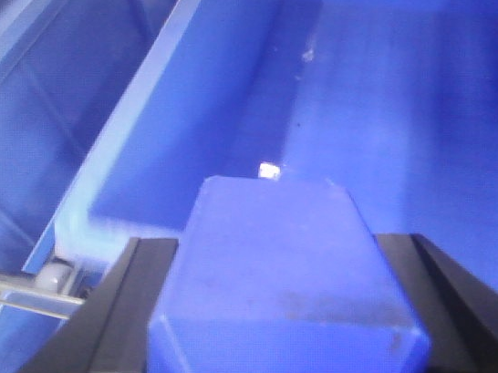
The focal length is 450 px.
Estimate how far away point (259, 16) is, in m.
0.522
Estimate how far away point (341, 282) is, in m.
0.072
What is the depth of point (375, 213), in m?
0.416
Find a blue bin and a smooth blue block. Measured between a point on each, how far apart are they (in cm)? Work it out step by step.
Blue bin: at (391, 71), depth ~ 52.7 cm
Smooth blue block: at (282, 288), depth ~ 7.0 cm
Offset in the image plane ~ 17.1 cm
Depth offset = 52.7 - 7.0 = 45.7 cm
Total distance = sqrt(offset in the image plane**2 + depth offset**2) = sqrt(17.1**2 + 45.7**2) = 48.8 cm
